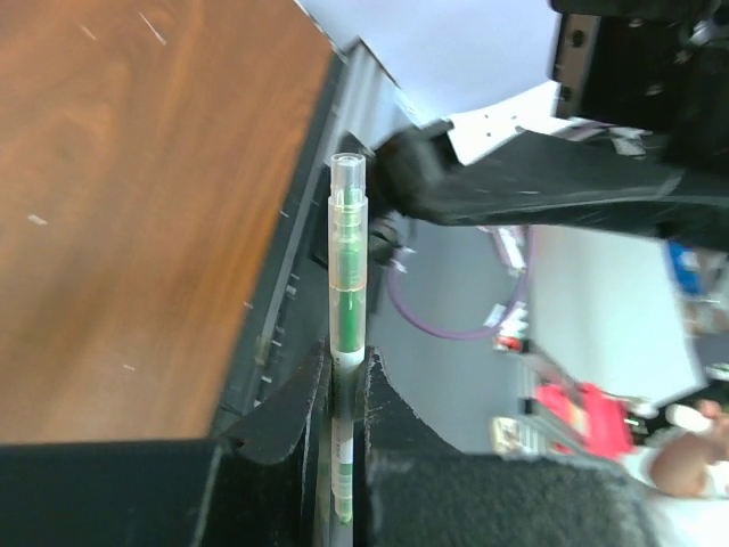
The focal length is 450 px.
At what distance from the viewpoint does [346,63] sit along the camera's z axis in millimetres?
642

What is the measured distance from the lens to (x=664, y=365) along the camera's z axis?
2087 mm

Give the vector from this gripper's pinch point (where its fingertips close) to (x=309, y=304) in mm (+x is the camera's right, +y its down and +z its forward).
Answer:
(-54, 3, 296)

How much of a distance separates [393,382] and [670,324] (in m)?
2.219

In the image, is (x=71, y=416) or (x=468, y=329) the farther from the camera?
(x=468, y=329)

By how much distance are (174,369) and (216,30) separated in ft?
1.130

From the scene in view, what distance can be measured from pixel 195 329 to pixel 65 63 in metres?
0.218

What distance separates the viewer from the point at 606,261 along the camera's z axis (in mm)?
2526

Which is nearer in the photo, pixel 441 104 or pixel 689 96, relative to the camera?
pixel 689 96

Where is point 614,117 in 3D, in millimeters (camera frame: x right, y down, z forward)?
(96, -63, 173)

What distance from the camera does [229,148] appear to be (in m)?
0.422

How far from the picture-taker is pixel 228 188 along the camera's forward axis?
0.409 m

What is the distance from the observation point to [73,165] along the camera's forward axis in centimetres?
30.8

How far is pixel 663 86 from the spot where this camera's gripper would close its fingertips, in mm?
145

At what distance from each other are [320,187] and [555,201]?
0.397 metres

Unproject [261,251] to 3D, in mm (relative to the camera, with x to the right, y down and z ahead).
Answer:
(-104, -24, 420)

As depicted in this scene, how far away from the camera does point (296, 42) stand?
55.2 centimetres

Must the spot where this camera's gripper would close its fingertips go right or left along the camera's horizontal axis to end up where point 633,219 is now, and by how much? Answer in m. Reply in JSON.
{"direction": "right", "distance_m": 0.094}

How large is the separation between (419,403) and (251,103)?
0.392 meters

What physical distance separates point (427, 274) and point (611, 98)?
1.549ft

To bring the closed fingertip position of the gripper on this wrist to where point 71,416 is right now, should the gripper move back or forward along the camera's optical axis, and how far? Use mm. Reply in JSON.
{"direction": "forward", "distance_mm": 120}

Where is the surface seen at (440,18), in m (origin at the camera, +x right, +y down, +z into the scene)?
(0.096, -0.364, 0.621)

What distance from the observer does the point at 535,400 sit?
0.760 metres

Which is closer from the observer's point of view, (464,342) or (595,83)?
(595,83)

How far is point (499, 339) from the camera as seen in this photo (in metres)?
0.758

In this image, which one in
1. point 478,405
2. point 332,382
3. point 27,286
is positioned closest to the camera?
point 332,382

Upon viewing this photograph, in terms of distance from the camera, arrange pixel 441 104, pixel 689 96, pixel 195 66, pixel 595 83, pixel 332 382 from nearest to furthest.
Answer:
1. pixel 332 382
2. pixel 689 96
3. pixel 595 83
4. pixel 195 66
5. pixel 441 104
